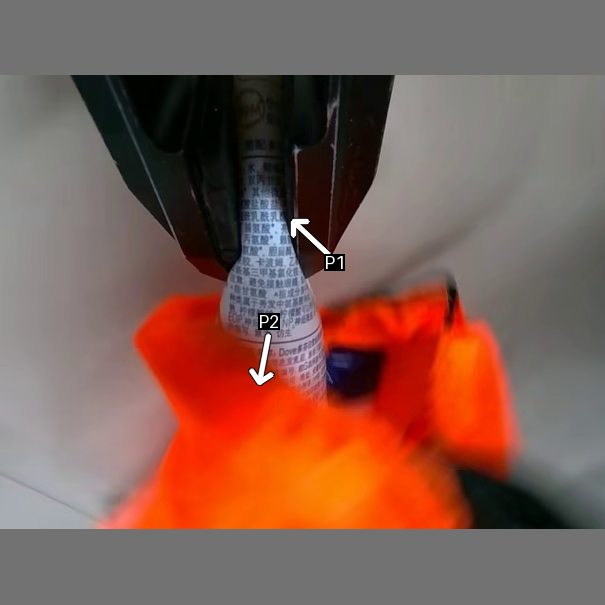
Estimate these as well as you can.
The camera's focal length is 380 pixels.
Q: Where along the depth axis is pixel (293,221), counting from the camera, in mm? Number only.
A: 67
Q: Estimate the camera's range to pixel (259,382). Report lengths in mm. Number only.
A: 72
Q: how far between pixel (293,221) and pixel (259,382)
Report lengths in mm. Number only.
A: 31
